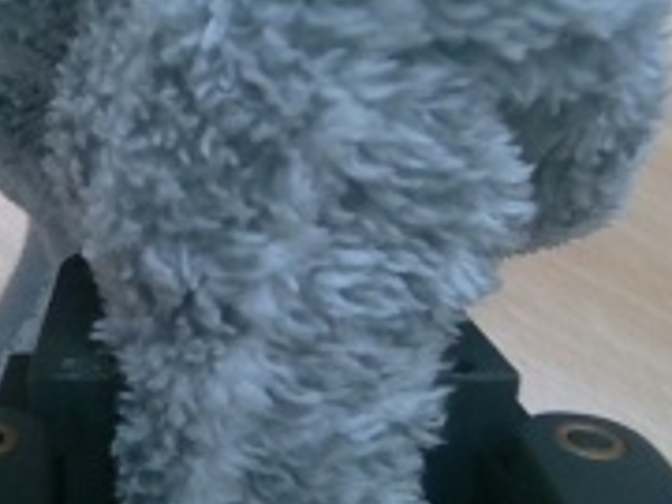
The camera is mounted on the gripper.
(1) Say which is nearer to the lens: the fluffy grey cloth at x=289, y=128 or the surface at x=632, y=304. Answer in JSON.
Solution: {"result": "fluffy grey cloth at x=289, y=128"}
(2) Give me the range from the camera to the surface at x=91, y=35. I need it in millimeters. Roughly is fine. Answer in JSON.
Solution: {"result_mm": 70}
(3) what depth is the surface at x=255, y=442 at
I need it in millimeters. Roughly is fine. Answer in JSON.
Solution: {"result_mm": 70}
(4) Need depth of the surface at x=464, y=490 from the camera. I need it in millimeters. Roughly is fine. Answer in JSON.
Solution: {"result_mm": 82}
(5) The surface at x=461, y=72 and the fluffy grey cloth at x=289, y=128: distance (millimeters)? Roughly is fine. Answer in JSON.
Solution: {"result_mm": 14}
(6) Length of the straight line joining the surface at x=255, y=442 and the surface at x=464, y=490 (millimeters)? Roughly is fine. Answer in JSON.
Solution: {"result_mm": 23}
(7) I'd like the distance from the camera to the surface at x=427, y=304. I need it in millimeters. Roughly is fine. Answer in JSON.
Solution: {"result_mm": 71}
